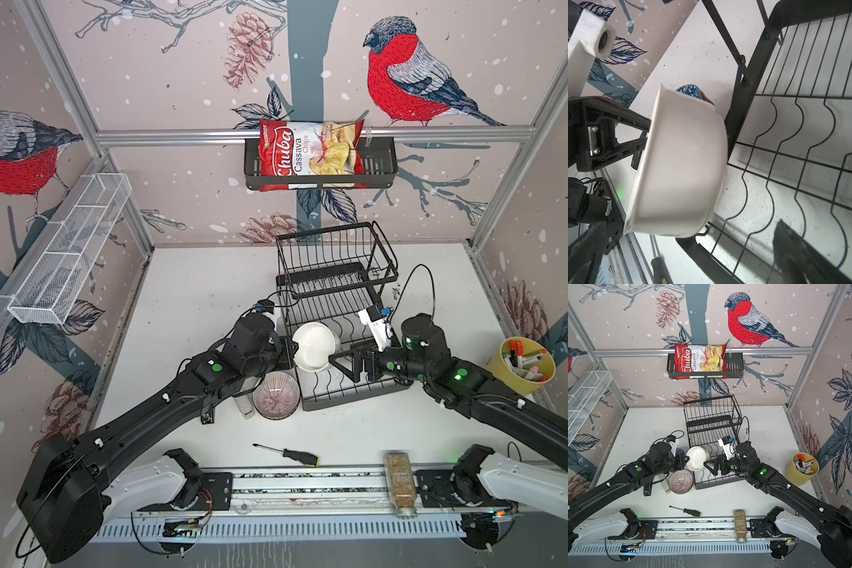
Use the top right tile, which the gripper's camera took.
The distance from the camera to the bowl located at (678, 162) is four inches.
